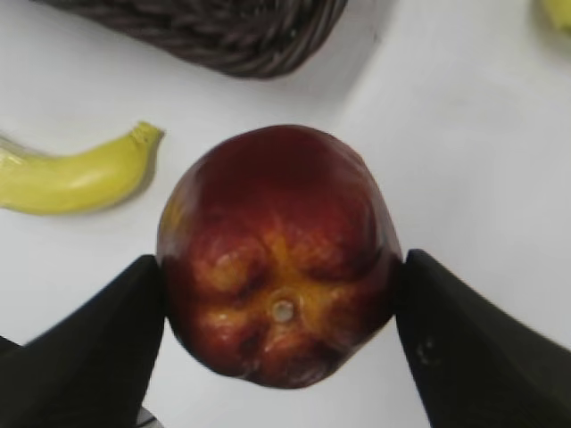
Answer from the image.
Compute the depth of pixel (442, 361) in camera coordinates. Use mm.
96 mm

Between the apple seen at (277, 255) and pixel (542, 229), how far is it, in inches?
9.7 in

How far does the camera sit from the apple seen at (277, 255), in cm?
9.4 cm

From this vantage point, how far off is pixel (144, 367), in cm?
10.3 cm

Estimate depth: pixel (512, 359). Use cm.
7.2 cm

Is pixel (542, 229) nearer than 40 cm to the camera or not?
yes

